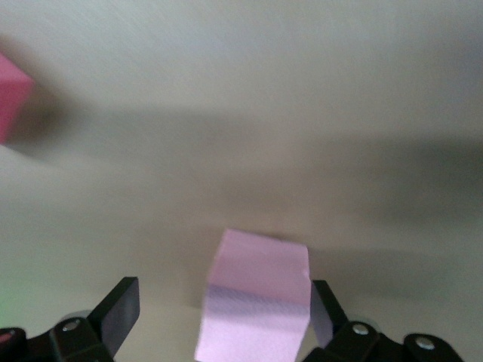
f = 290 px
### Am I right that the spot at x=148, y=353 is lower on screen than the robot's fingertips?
yes

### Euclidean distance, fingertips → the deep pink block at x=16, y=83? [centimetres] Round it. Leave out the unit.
18

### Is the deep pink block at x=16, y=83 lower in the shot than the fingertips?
no

